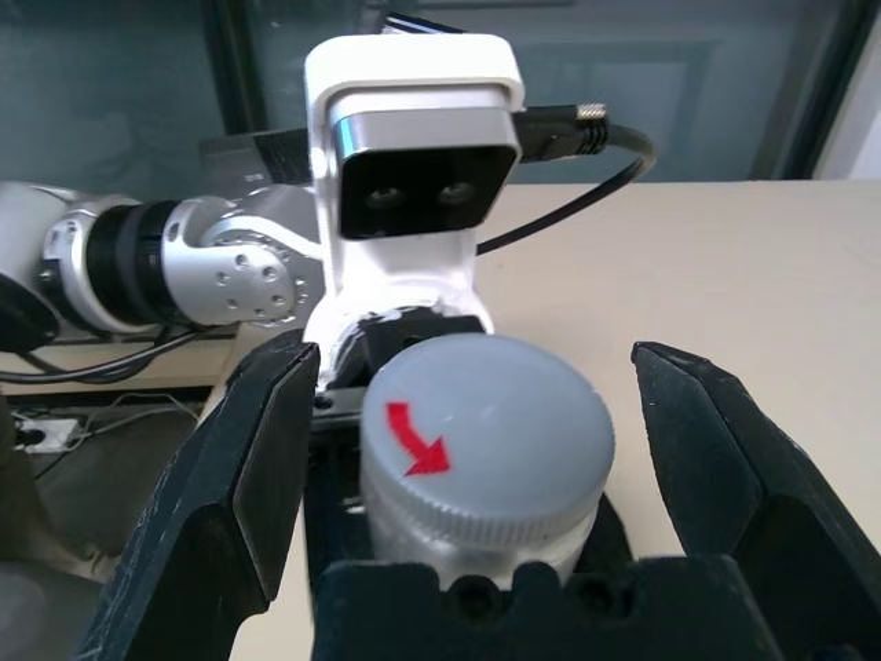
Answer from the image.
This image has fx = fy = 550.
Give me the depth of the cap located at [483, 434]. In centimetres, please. The camera is 10.8 centimetres from the cap located at [483, 434].
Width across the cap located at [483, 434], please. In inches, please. Maybe 2.0 inches.
